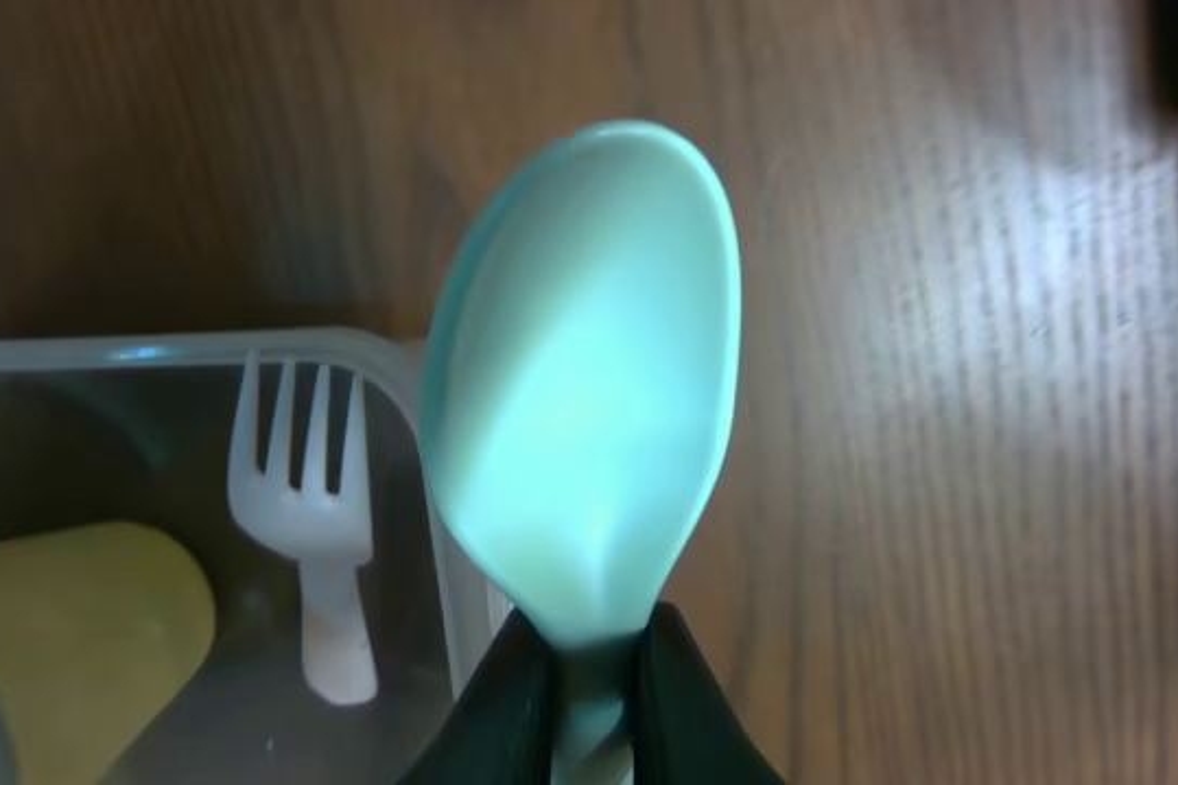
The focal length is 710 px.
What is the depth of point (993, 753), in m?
0.219
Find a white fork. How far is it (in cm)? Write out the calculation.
Location: (309, 523)
Edge pixels: (245, 530), (369, 525)
Apparent span = sqrt((369 - 245)**2 + (530 - 525)**2) = 124 px
Actual span ~ 3.9 cm
Distance = focal length * actual span / apparent span = 710 * 3.9 / 124 = 22.3 cm
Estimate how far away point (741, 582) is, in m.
0.213
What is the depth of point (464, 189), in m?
0.197
